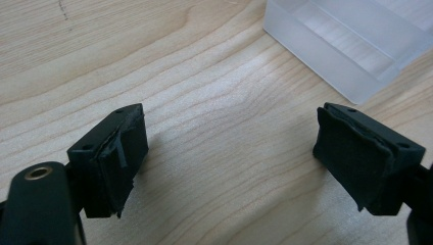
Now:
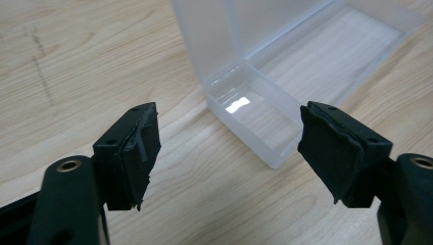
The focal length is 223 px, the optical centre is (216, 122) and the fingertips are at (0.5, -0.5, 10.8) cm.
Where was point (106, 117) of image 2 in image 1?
[133, 36]
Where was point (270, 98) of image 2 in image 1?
[345, 22]
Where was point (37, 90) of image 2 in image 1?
[48, 2]
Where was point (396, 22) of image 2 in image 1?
out of view
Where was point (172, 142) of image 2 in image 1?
[219, 67]
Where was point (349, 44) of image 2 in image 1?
out of view
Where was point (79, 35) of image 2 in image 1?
out of view
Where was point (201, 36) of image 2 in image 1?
out of view
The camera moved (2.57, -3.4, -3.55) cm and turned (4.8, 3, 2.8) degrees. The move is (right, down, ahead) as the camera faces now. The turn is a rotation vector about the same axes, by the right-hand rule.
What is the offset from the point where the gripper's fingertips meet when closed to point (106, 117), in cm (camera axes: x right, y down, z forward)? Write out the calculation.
Match in image 1: (133, 36)
Lens distortion: small
Without the rotation = (133, 36) rotated by (-4.8, -3, -2.8) degrees = (118, 60)
Disparity in y = 60 - 117 = -57 px
Pixels from centre = 60 - 122 = -62 px
Depth = (focal length × move down - pixels from centre × move ahead) / disparity = (223 × (-3.4) - (-62) × (-3.55)) / (-57) = (-758.2 - 220.1) / (-57) = -978.3 / (-57) = 17.2 cm
Right of the camera = (x - centre x) × depth / focal length = (106 - 216) × 17.2 / 223 = -8.5 cm
Down from the camera = (y - centre y) × depth / focal length = (117 - 122) × 17.2 / 223 = -0.4 cm
From the fingertips = (right, down, depth) - fingertips = (-8.5, -0.4, 17.2) - (0.5, -0.5, 10.8) = (-9.0, 0.1, 6.4) cm
Is that point where the fingertips would close? no
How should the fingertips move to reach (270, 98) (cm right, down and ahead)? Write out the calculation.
Match in image 1: (345, 22)
Lens distortion: small
Without the rotation = (345, 22) rotated by (-4.8, -3, -2.8) degrees = (322, 41)
Disparity in y = 41 - 98 = -57 px
Pixels from centre = 41 - 122 = -81 px
Depth = (focal length × move down - pixels from centre × move ahead) / disparity = (223 × (-3.4) - (-81) × (-3.55)) / (-57) = (-758.2 - 287.55) / (-57) = -1045.75 / (-57) = 18.3 cm
Right of the camera = (x - centre x) × depth / focal length = (270 - 216) × 18.3 / 223 = 4.4 cm
Down from the camera = (y - centre y) × depth / focal length = (98 - 122) × 18.3 / 223 = -2.0 cm
From the fingertips = (right, down, depth) - fingertips = (4.4, -2.0, 18.3) - (0.5, -0.5, 10.8) = (3.9, -1.5, 7.5) cm
Is that point where the fingertips would close? no
